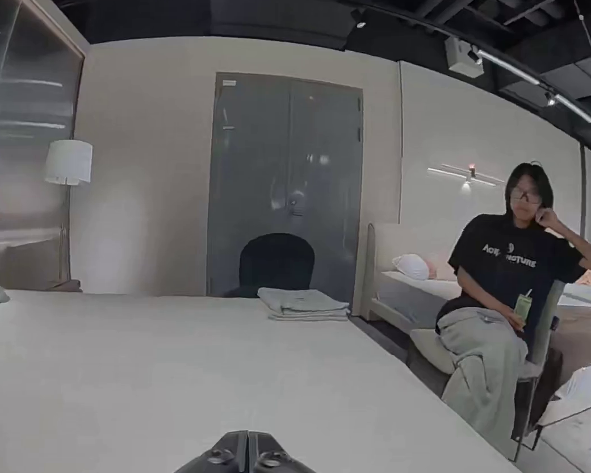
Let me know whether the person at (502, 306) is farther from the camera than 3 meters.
nope
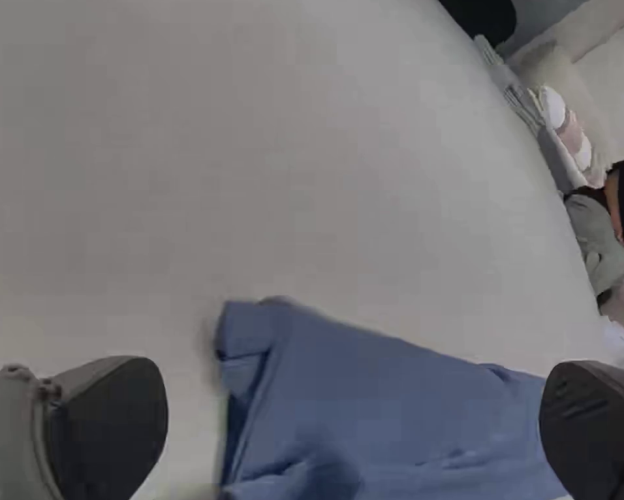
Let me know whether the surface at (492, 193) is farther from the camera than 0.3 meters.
yep
